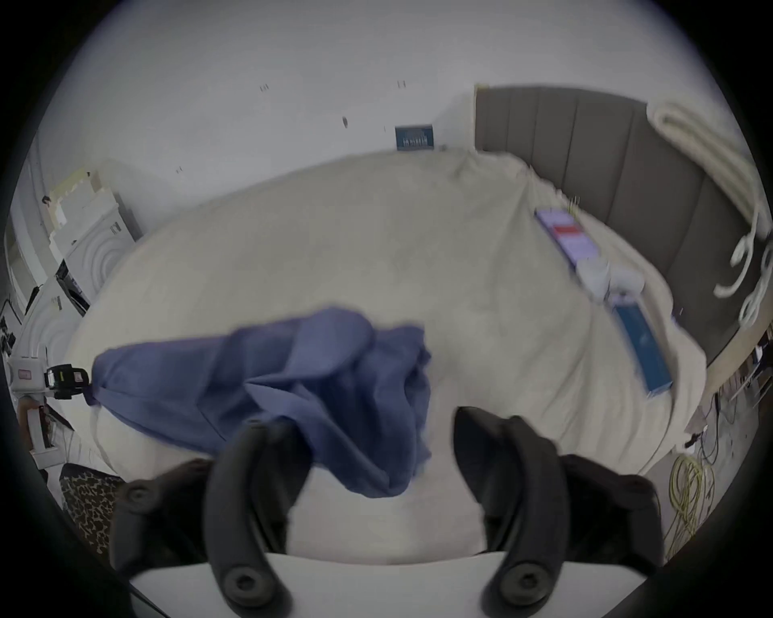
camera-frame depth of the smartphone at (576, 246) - 28.9 cm.
